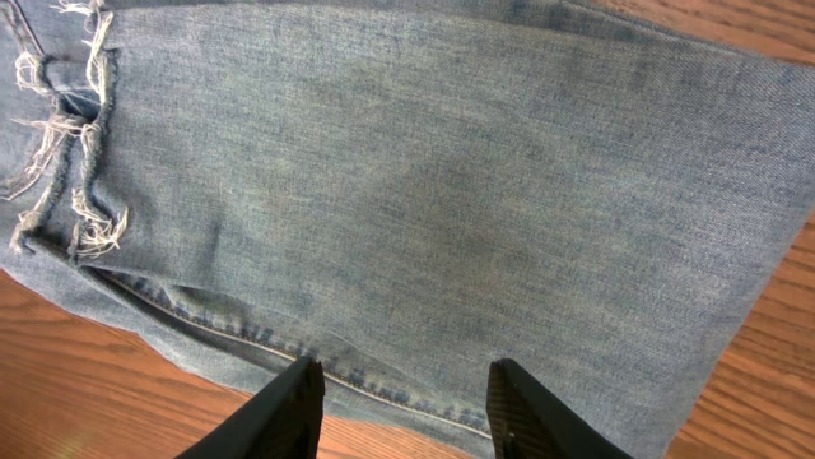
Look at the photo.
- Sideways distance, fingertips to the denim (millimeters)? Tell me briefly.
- 5 mm to the right or so.
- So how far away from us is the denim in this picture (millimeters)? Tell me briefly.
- It's roughly 203 mm from the lens.
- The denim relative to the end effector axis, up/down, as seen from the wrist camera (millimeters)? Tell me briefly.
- Just 3 mm up.
